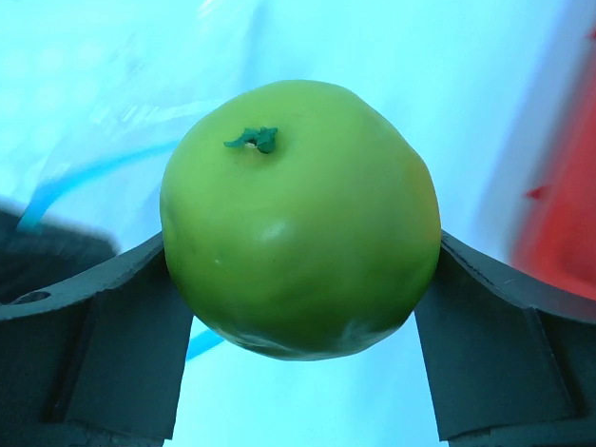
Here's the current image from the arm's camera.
Prompt: ok so point column 80, row 292 and point column 452, row 127, which one is further away from the camera in this shot
Answer in a sentence.
Response: Of point column 80, row 292 and point column 452, row 127, the camera is farther from point column 452, row 127.

Prompt: Point to the green apple, then give the depth in inches.
Response: column 298, row 215, 3.5 inches

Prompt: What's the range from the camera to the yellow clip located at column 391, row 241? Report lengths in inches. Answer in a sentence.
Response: This image doesn't seem to have a yellow clip in it.

